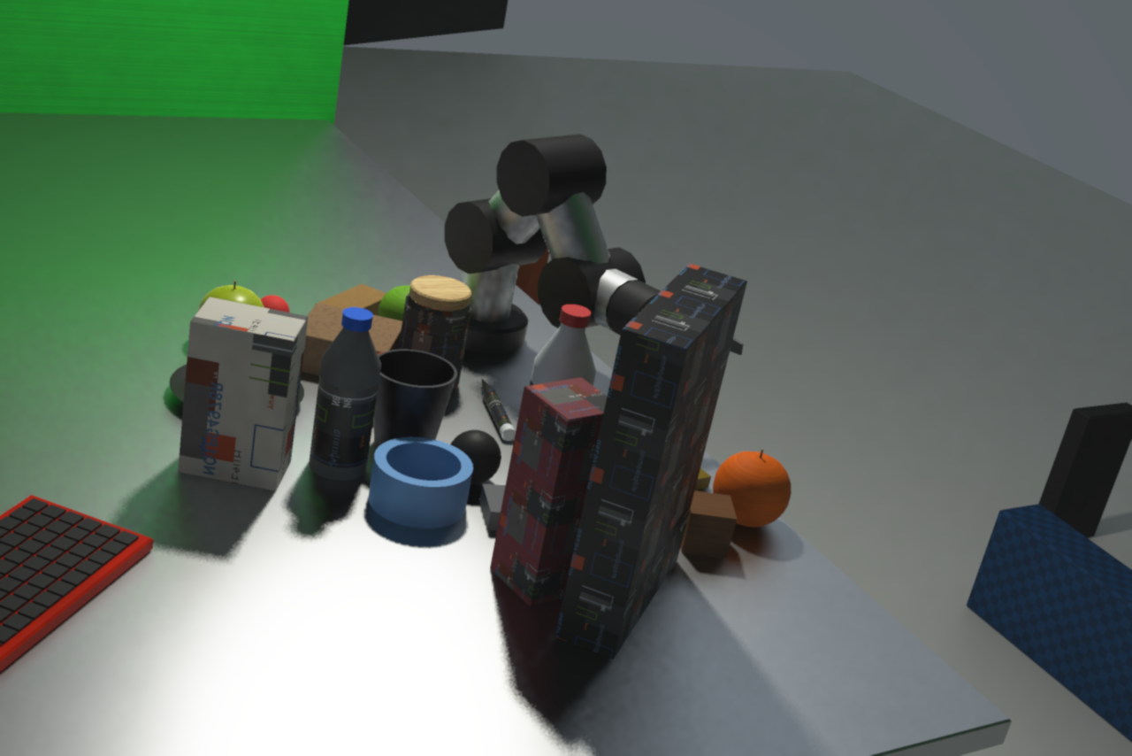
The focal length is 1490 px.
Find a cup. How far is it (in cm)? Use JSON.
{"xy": [411, 402], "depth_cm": 154.3}
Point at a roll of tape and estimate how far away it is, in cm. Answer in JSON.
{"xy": [420, 495], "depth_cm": 145.4}
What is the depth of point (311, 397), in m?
1.677
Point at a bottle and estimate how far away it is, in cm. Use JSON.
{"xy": [346, 400], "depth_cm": 148.6}
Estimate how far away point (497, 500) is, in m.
1.504
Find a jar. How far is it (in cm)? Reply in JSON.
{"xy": [437, 319], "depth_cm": 169.1}
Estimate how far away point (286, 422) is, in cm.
146.8
